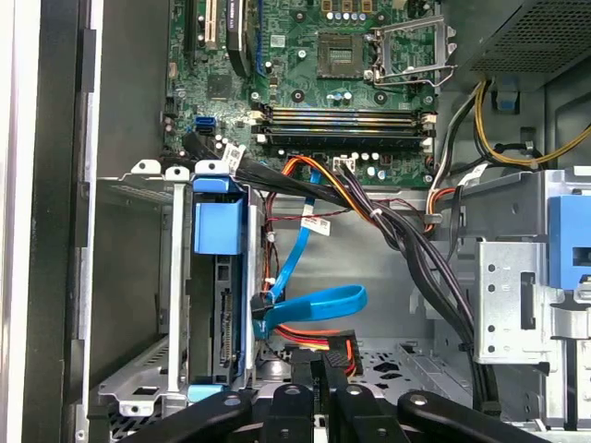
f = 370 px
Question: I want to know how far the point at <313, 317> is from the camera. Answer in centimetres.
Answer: 21 cm

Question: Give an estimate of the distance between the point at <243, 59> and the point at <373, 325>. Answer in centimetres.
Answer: 26 cm

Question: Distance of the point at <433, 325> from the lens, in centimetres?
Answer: 34 cm

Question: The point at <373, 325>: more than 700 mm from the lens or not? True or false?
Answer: False

